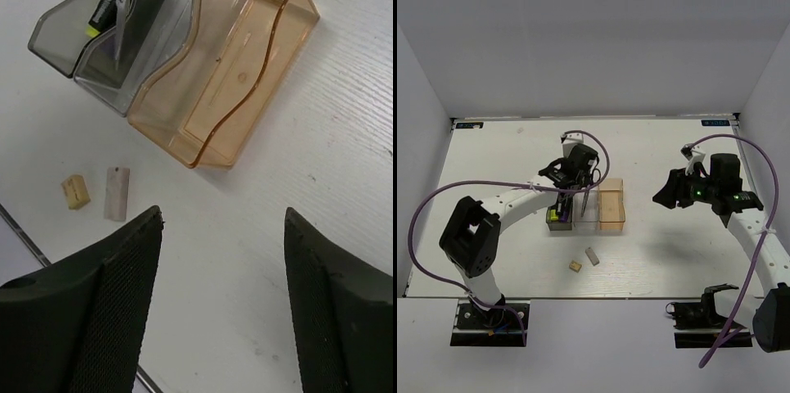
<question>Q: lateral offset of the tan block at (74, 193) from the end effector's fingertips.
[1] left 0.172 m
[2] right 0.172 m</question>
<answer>[1]</answer>
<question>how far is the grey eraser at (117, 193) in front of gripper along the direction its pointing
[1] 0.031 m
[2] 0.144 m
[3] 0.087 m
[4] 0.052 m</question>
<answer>[2]</answer>
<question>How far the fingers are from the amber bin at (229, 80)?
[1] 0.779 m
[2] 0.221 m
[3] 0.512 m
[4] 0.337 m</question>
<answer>[2]</answer>
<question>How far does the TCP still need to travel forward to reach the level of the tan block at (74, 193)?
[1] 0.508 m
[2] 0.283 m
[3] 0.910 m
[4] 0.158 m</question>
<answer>[4]</answer>
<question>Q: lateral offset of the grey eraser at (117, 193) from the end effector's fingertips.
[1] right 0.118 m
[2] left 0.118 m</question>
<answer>[2]</answer>
